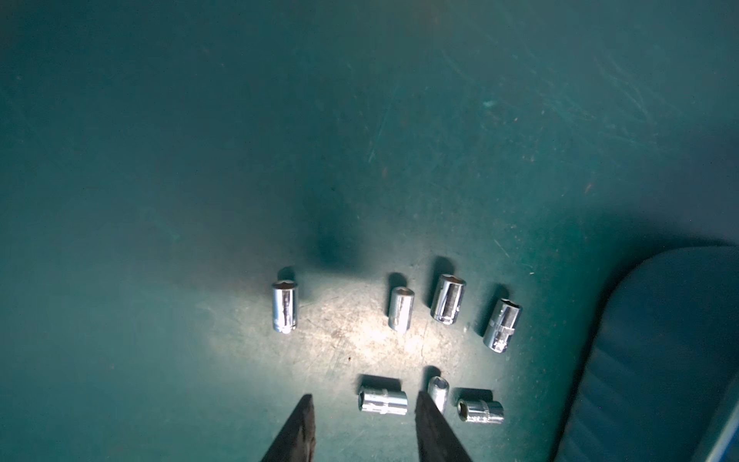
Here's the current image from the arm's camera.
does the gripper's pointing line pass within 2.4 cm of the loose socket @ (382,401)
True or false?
False
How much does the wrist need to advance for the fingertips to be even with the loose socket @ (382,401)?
Something like 0.027 m.
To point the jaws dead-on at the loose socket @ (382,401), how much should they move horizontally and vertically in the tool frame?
It's 0.009 m to the right and 0.050 m down.
